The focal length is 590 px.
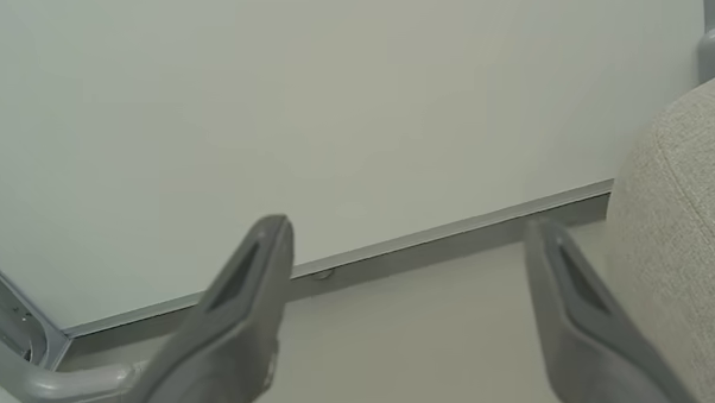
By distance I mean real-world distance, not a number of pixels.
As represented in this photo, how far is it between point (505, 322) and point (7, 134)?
62.6cm

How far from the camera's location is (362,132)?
26.51 inches

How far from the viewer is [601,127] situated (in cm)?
65.8

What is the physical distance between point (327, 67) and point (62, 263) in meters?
0.471

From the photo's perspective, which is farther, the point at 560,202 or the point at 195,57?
the point at 560,202

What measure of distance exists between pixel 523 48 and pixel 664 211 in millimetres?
331

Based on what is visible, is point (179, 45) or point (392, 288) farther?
point (392, 288)

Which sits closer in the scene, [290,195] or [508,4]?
[508,4]

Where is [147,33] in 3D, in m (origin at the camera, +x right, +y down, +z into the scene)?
(-0.218, -0.175, 0.611)

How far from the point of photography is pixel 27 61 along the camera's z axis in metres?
0.631

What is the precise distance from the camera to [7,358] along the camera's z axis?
2.443 ft

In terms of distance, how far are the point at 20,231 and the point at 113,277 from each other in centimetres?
13.1

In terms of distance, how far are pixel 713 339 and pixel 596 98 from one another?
1.404ft

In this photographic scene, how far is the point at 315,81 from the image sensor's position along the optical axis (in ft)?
2.089

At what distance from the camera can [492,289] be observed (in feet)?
2.430

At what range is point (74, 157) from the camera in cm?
70.6

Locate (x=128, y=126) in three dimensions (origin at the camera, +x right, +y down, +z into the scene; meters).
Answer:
(-0.262, -0.086, 0.677)

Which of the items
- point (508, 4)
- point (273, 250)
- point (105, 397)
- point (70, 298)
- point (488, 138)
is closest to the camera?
point (273, 250)

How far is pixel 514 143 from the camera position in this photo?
2.211 ft

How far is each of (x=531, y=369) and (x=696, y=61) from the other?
0.380 metres

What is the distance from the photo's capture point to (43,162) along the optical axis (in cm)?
71.1

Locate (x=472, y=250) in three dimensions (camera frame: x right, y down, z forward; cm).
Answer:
(16.1, 6.9, 80.6)

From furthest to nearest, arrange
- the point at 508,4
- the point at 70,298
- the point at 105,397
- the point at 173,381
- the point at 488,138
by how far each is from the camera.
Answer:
the point at 70,298 > the point at 105,397 > the point at 488,138 > the point at 508,4 > the point at 173,381
